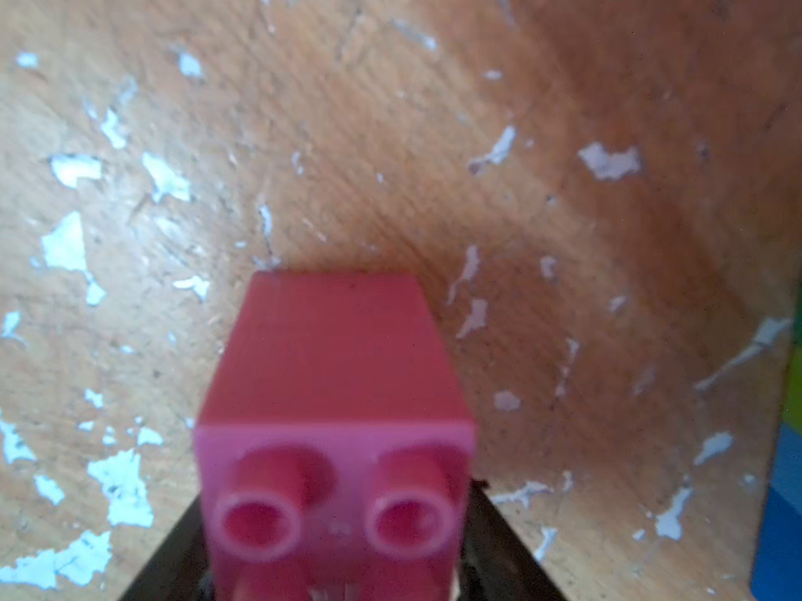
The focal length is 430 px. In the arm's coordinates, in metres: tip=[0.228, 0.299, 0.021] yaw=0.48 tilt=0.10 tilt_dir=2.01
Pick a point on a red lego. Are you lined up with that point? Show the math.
Red lego: at (333, 424)
Going straight down, the gripper lands at: (343, 483)
Error right in the picture ≈ -0.001 m
Error up in the picture ≈ 0.048 m
Picture right, in the arm's axes = (cos(yaw), sin(yaw)) = (cos(0.48), sin(0.48)) = (0.887, 0.462)
Picture up, in the arm's axes = (-sin(yaw), cos(yaw)) = (-0.462, 0.887)
Move = error right · picture right + error up · picture up = -0.001 · (0.887, 0.462) + 0.048 · (-0.462, 0.887) = (-0.023, 0.042) m
New position = tip + move = (0.228, 0.299) + (-0.023, 0.042) = (0.205, 0.341) m
Distance to move = √((-0.023)² + 0.042²) = 0.048 m
Lined up (within 0.02 m)? 0.048 ≥ 0.02, so no
